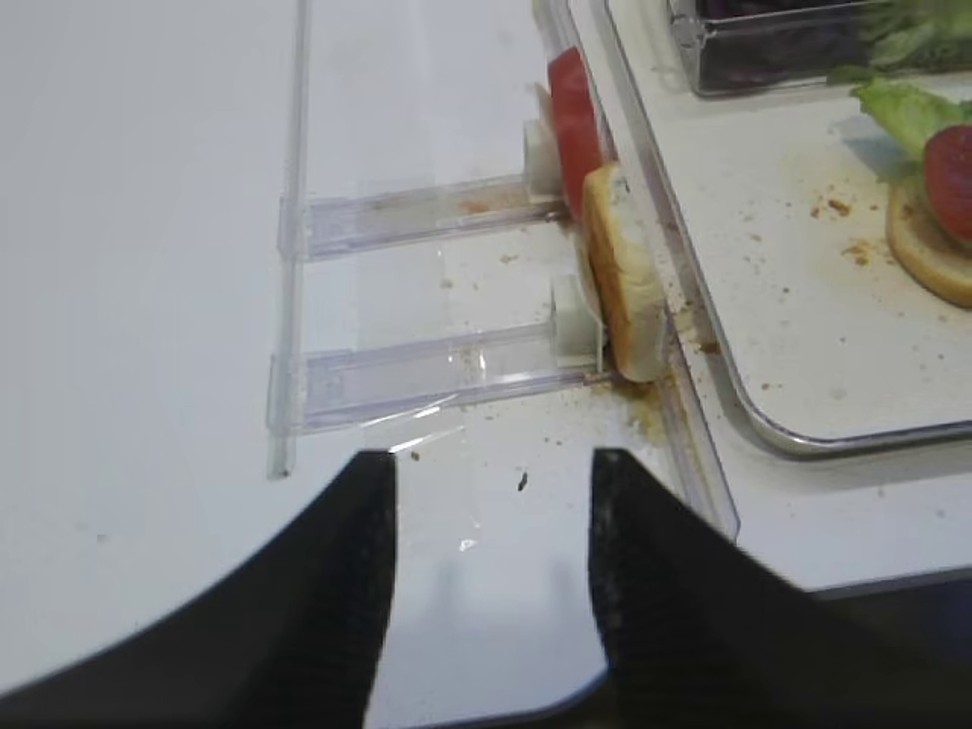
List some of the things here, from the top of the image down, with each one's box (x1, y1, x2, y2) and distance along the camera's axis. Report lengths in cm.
black container: [668, 0, 972, 96], 40.7 cm
red tomato slice: [548, 47, 603, 222], 33.4 cm
green lettuce leaf: [852, 79, 972, 161], 35.0 cm
bread slice: [583, 163, 665, 383], 26.5 cm
bread slice: [887, 178, 972, 308], 33.2 cm

